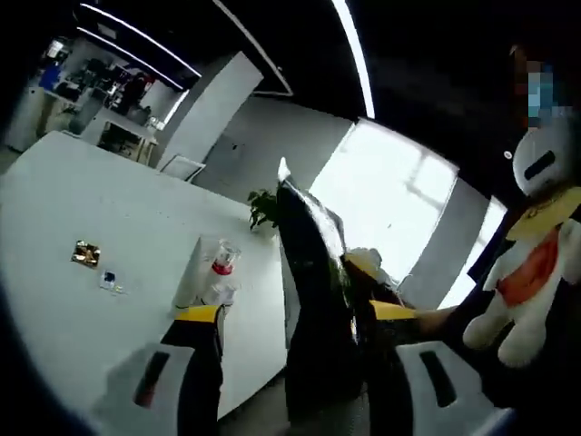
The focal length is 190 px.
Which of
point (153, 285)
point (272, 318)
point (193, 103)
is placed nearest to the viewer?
point (153, 285)

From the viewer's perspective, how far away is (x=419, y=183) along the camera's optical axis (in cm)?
220.5

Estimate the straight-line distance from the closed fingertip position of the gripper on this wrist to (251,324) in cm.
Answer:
35.4

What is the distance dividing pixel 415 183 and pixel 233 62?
325.7 cm

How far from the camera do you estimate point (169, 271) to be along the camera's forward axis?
37.3 cm

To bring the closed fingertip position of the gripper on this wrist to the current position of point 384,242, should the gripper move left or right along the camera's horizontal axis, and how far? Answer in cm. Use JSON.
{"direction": "right", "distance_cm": 117.4}

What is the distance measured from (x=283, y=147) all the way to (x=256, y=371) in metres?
3.15

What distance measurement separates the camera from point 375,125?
2.59 m

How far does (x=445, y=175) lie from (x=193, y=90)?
409.7cm

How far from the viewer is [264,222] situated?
3.627ft

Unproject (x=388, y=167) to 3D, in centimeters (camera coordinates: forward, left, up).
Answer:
(242.9, -133.9, 71.6)

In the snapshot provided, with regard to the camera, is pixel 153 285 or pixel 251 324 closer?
pixel 153 285

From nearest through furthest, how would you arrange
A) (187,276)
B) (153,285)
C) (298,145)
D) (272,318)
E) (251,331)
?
(187,276)
(153,285)
(251,331)
(272,318)
(298,145)

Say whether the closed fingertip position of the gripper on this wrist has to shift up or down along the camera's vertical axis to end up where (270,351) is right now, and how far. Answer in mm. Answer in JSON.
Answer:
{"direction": "down", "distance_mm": 242}

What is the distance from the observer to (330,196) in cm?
268.5

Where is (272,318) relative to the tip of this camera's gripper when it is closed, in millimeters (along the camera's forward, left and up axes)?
(348, 56, -224)

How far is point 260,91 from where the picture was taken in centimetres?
344.5

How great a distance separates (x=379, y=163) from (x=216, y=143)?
320.3 centimetres

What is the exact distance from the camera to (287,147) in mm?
3035

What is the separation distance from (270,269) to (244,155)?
296.2 centimetres

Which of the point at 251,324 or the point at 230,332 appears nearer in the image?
the point at 230,332

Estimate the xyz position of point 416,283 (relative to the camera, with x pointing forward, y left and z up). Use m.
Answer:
(1.916, -1.511, -0.814)

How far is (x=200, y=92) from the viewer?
2.19m

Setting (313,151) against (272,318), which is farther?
(313,151)

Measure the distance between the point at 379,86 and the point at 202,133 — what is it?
2737 mm

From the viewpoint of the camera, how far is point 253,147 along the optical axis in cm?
326.2

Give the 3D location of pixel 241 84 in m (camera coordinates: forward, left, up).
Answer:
(2.515, 0.873, 2.190)
